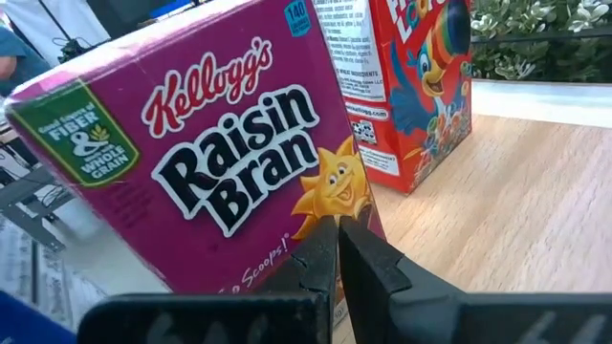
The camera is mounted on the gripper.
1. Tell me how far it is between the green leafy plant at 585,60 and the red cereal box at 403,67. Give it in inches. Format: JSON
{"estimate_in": 6.1}
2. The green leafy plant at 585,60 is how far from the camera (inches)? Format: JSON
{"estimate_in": 7.9}
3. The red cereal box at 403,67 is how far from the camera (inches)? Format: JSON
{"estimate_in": 5.3}
